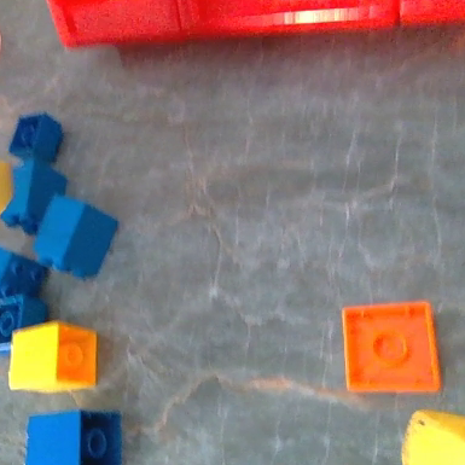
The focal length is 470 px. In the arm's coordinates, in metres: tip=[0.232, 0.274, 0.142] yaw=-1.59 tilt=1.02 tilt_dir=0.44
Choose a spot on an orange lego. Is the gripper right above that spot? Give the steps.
Orange lego: pixel (390, 344)
Spot straight below the gripper: (350, 446)
Error right in the image: about 0.023 m
Error up in the image: about 0.036 m
Image right, in the arm's axes = (cos(yaw), sin(yaw)) = (cos(-1.59), sin(-1.59)) = (-0.019, -1.000)
Image up, in the arm's axes = (-sin(yaw), cos(yaw)) = (1.000, -0.019)
Move = error right * image right + error up * image up = 0.023 * (-0.019, -1.000) + 0.036 * (1.000, -0.019) = (0.036, -0.024) m
Goal = tip + move = (0.232, 0.274) + (0.036, -0.024) = (0.268, 0.250) m
Distance to move = sqrt(0.036^2 + (-0.024)^2) = 0.043 m
Lined up (within 0.02 m)? 0.043 >= 0.02, so no
